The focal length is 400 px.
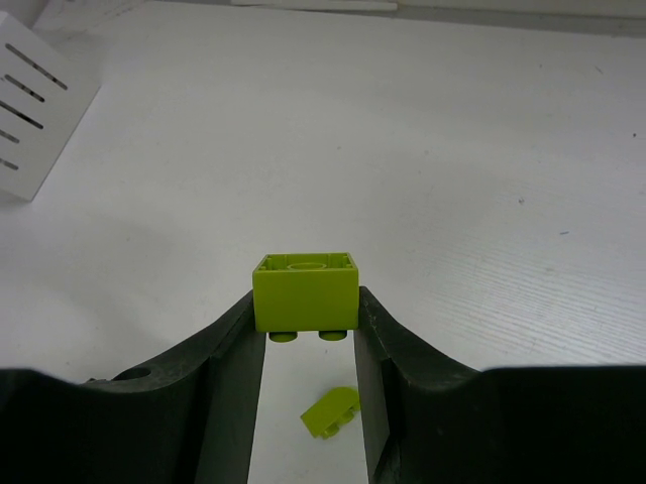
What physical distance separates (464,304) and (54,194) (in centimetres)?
52.9

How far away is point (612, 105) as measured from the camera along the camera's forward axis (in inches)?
12.77

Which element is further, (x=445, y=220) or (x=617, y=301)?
(x=445, y=220)

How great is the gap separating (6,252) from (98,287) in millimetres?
184

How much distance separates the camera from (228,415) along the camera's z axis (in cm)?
8.8

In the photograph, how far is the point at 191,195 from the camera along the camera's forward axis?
44.5cm

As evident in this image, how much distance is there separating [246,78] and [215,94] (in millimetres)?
44

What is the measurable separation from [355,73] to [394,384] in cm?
41.1

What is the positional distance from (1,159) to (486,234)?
56.8 centimetres

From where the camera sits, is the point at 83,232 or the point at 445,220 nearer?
the point at 445,220

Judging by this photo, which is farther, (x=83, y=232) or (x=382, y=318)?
(x=83, y=232)

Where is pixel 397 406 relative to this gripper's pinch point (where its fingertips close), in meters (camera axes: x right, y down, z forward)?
(0.017, 0.006, -0.087)

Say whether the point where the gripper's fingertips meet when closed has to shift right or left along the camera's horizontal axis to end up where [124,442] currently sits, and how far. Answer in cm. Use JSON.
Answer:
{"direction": "left", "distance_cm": 2.0}

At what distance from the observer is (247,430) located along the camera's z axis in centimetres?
10.9

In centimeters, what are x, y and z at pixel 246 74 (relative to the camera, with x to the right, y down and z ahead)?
(-9.4, -20.5, 47.6)

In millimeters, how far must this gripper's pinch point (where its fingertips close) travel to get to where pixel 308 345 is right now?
209

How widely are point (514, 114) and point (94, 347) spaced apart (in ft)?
1.57

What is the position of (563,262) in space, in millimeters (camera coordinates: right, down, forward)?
(181, 14, 300)

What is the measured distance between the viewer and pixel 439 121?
0.37 m

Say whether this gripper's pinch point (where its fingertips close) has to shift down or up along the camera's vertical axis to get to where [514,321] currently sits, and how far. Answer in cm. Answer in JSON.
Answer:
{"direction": "down", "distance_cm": 3.8}

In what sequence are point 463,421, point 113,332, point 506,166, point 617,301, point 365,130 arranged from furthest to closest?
1. point 113,332
2. point 365,130
3. point 506,166
4. point 617,301
5. point 463,421

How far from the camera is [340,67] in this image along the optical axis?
0.43 metres

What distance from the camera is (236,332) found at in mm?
100

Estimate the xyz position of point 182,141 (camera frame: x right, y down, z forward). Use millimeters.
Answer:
(-171, -124, 476)

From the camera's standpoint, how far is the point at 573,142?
32.5 cm

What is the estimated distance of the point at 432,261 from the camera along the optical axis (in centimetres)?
33.3

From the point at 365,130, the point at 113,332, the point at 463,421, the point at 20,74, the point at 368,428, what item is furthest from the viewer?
the point at 20,74
